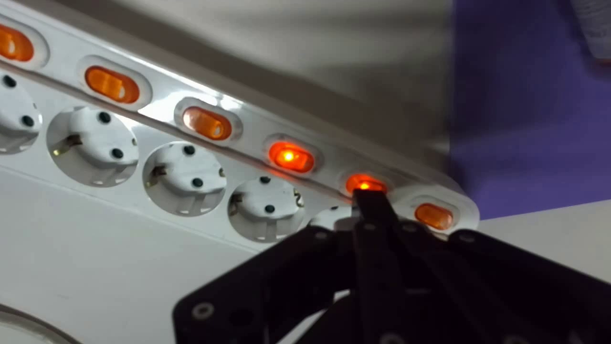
<question>Hey, which is nearer the camera, the spot at 592,140 or the end switch at 433,216?</question>
<answer>The end switch at 433,216</answer>
<question>What distance is there between the spot at 151,140 and the end switch at 433,216? Roughly is fine.</question>
<answer>About 15 cm</answer>
<question>What is the depth value of the spot at 532,265? Roughly is fine.</question>
<answer>About 11 cm</answer>
<question>I'd like the distance from the camera to the spot at 419,317. Roughly is fine.</question>
<answer>About 8 cm</answer>
<question>Where along the depth axis is the spot at 151,140, counting from the camera? Roughly is fine.</question>
<answer>About 17 cm</answer>
